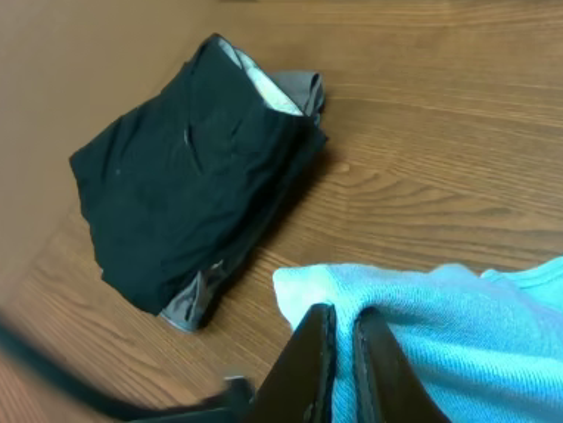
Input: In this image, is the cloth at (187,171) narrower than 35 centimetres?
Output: yes
